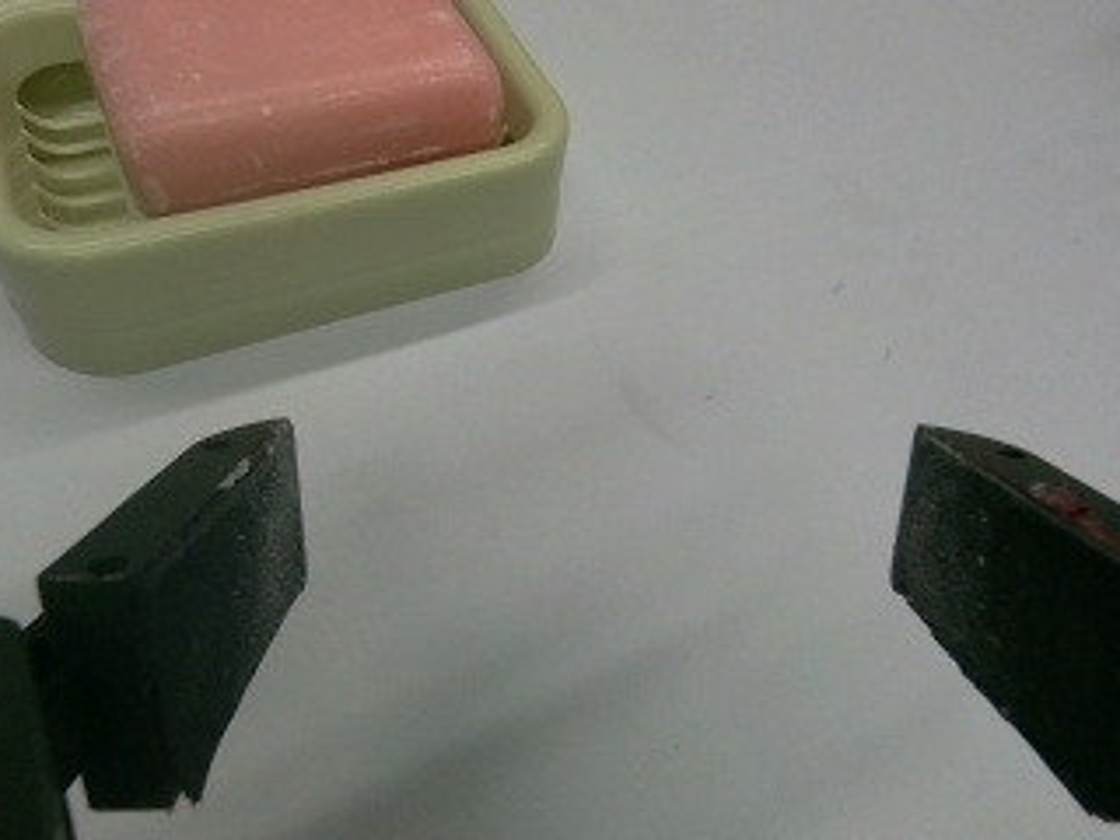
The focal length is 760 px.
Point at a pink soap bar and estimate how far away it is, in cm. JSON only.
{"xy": [271, 96], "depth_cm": 14.3}
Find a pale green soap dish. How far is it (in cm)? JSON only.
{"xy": [141, 292], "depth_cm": 14.4}
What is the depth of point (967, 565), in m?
0.081
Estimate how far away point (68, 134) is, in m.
0.170
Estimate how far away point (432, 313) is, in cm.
17.7
